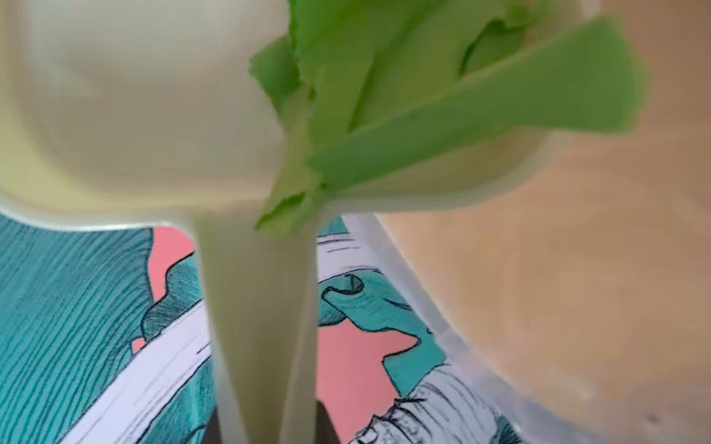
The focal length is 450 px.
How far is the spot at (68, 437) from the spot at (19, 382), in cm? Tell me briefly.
Best guess: 5.8 cm.
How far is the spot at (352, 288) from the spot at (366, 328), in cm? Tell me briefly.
Best guess: 3.7 cm.
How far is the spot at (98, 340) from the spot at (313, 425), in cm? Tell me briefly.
Best guess: 36.3 cm.
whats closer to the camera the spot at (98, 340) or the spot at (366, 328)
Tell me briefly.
The spot at (98, 340), it seems.
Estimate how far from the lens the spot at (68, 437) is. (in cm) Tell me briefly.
Roughly 33.6 cm from the viewpoint.
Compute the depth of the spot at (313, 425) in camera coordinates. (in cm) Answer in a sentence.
It's 7.7 cm away.
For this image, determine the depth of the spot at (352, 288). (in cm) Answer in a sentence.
Its depth is about 45.3 cm.
